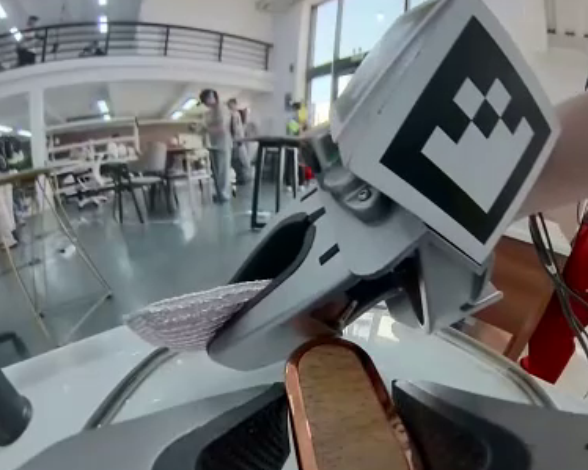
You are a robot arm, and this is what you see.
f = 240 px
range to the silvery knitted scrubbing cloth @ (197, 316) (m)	0.127
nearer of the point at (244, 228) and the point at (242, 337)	point at (242, 337)
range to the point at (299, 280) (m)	0.114
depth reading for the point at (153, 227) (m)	2.192
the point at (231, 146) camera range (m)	3.236
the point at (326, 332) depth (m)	0.114
